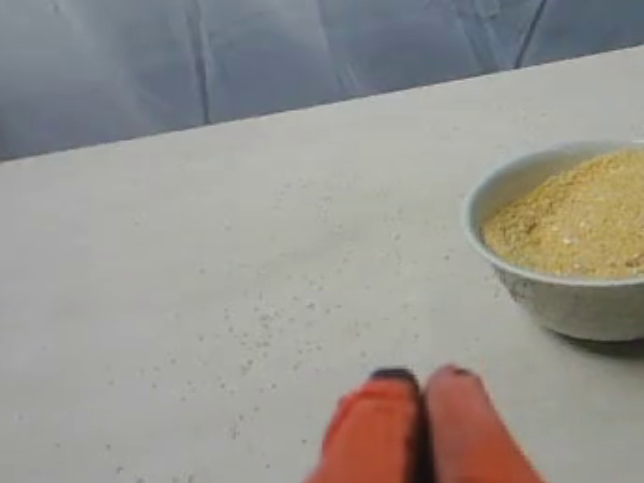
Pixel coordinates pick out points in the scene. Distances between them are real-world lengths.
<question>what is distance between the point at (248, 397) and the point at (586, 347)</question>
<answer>0.153 m</answer>
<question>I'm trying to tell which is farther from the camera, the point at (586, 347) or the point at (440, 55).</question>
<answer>the point at (440, 55)</answer>
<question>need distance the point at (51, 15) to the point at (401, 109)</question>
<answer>0.326 m</answer>
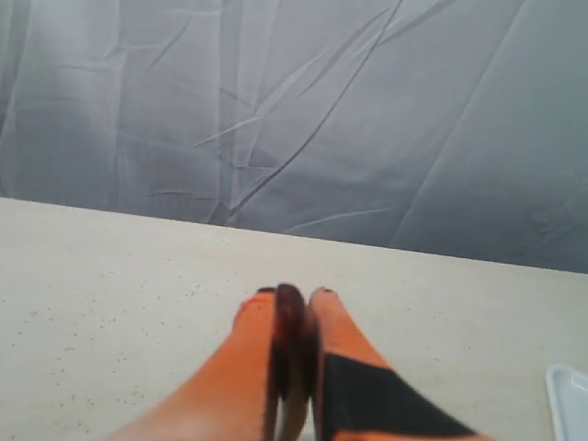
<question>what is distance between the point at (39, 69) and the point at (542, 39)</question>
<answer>0.542 m</answer>
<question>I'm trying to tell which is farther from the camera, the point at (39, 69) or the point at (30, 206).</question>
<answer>the point at (39, 69)</answer>
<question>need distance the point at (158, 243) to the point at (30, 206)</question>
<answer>0.110 m</answer>
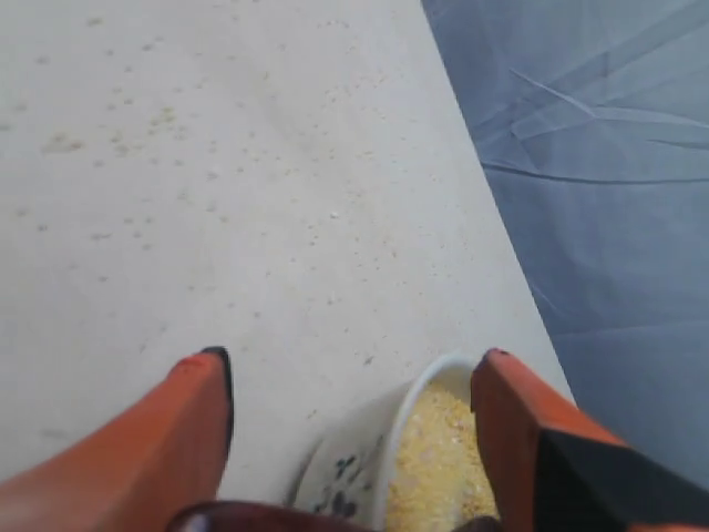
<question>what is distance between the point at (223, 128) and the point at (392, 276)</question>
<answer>0.119 m</answer>
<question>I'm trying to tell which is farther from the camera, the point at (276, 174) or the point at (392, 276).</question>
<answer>the point at (392, 276)</answer>
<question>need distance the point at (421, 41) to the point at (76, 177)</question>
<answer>0.275 m</answer>
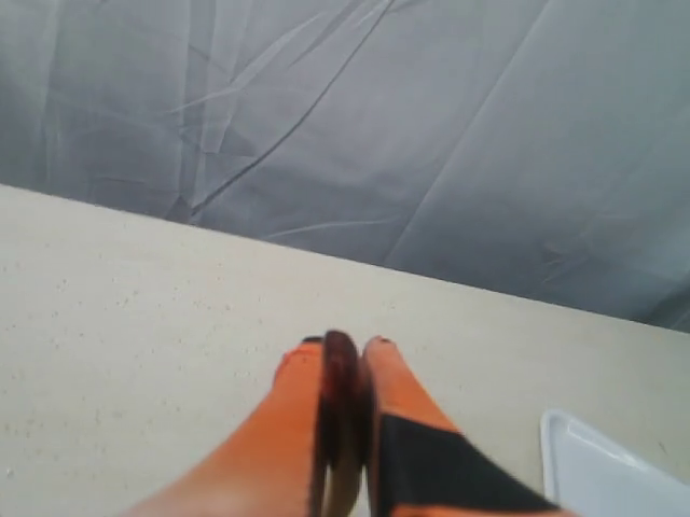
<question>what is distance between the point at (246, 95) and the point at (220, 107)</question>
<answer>0.027 m</answer>
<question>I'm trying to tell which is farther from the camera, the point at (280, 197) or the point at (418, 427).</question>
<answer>the point at (280, 197)</answer>
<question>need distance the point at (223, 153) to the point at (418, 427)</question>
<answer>0.486 m</answer>
